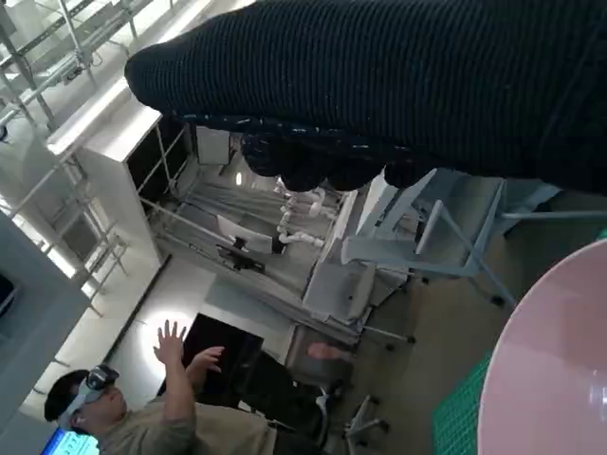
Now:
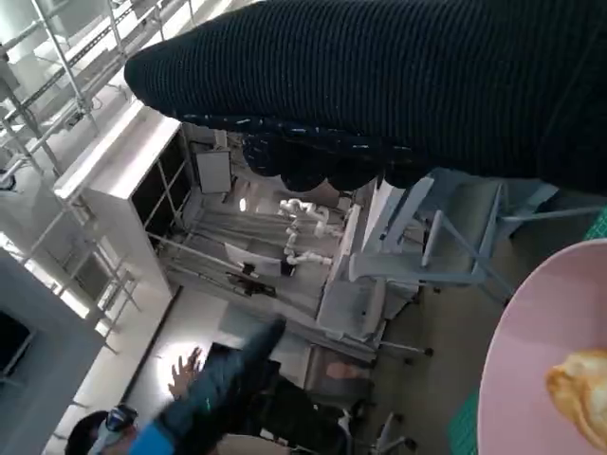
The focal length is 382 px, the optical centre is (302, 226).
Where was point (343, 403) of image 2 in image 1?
[322, 382]
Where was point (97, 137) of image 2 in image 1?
[95, 95]
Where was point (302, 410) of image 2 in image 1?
[281, 386]
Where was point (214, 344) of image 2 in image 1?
[199, 315]
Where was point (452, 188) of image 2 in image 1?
[454, 179]
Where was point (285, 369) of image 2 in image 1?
[268, 345]
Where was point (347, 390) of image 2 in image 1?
[327, 370]
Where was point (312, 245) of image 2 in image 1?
[305, 226]
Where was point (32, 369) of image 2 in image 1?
[15, 324]
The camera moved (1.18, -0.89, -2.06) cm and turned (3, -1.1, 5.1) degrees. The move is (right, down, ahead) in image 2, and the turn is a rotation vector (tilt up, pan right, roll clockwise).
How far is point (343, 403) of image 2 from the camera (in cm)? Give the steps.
Match in image 1: (322, 382)
Lens distortion: small
Without the rotation = (322, 382) rotated by (-3, 1.1, -5.1) degrees = (345, 403)
Disparity in x = 345 - 343 = 2 px, too small to triangulate
Estimated depth ≈ 396.6 cm
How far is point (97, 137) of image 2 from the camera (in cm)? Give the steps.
Match in image 1: (95, 95)
Lens distortion: small
Without the rotation = (95, 95) rotated by (-3, 1.1, -5.1) degrees = (98, 136)
Disparity in x = 98 - 97 = 1 px, too small to triangulate
Estimated depth ≈ 302.2 cm
